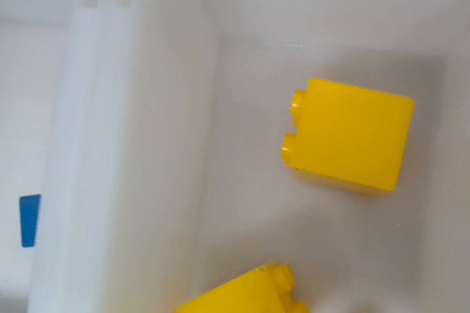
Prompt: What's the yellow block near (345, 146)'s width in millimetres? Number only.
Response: 40

